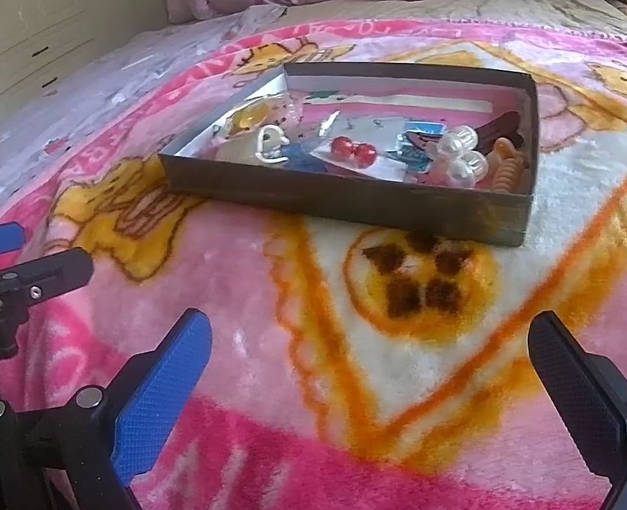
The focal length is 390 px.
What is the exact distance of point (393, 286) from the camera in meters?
0.223

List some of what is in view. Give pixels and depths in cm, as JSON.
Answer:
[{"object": "jewelry tray", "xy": [373, 195], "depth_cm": 24.1}]

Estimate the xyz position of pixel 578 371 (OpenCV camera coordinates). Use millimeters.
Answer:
(59, 29, 73)

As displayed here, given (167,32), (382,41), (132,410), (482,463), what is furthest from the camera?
(167,32)

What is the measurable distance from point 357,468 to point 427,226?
0.151m

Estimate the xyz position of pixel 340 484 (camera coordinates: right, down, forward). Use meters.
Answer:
(0.008, 0.103, 0.155)

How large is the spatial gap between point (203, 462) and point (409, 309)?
13.8 centimetres

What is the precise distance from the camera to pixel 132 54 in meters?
1.070

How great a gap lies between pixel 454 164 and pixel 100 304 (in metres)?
0.278

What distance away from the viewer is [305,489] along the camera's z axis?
0.514 ft

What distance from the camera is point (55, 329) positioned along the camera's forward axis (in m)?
0.237

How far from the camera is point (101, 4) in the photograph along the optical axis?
1.948 metres

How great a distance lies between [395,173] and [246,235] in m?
0.116

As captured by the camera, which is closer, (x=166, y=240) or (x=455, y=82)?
(x=166, y=240)

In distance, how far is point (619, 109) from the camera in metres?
0.315

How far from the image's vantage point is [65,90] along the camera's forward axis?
94.5 cm

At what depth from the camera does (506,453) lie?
5.60 inches

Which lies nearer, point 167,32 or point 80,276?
point 80,276
